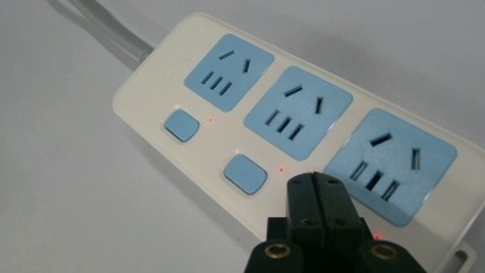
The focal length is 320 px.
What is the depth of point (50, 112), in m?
0.219
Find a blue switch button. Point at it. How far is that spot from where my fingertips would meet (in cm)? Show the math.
Where the fingertips would meet: at (304, 194), depth ≈ 11.2 cm
Blue switch button: at (243, 172), depth ≈ 12.4 cm
Forward = object depth - fingertip depth = 12.4 - 11.2 = 1.2 cm
Right of the fingertips ≈ -2.3 cm
Down from the fingertips ≈ -0.8 cm
Distance = √(forward² + right² + down²) = √(1.2² + (-2.3)² + (-0.8)²) = 2.7 cm
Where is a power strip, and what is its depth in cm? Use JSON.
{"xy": [252, 119], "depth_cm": 13.2}
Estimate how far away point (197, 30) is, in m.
0.162
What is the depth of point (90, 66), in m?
0.225
